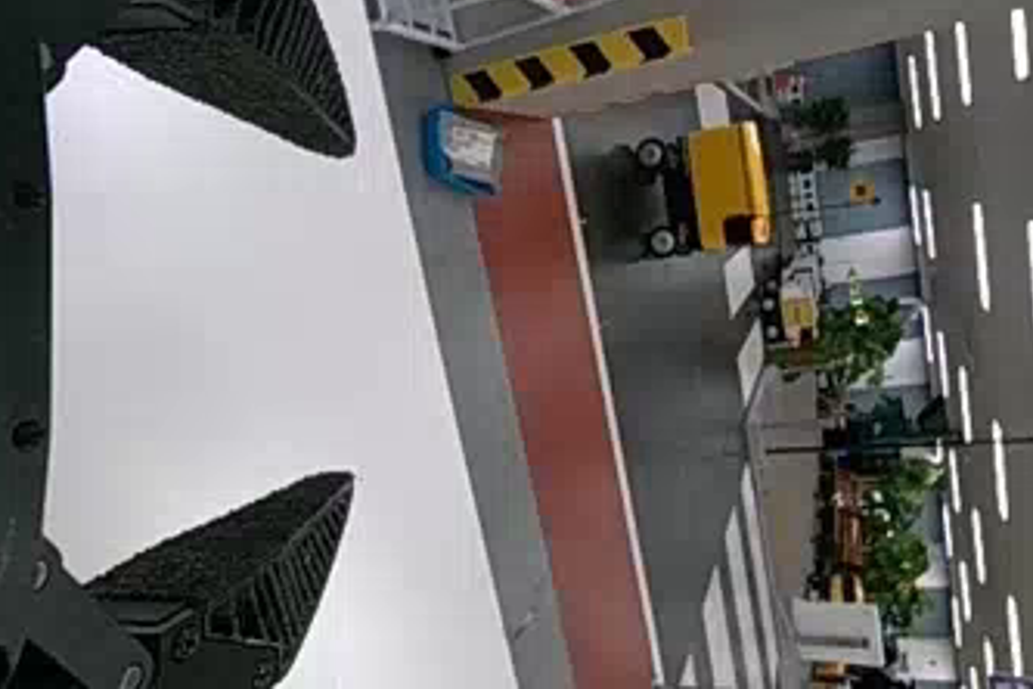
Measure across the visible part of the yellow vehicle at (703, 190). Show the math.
Physical size ≈ 68.2 cm
Edge pixels: (697, 134), (711, 248)
Apparent size = √((711 - 697)² + (248 - 134)²) = 115 px
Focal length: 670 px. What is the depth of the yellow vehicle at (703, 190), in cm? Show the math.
Depth = focal length × physical size / apparent size = 670 × 68.2 / 115 = 397.3 cm
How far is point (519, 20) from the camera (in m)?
2.045
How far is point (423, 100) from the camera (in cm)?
206.1
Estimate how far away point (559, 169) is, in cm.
304.0
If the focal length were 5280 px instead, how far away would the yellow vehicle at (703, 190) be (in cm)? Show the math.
Depth = focal length × physical size / apparent size = 5280 × 68.2 / 115 = 3131.3 cm
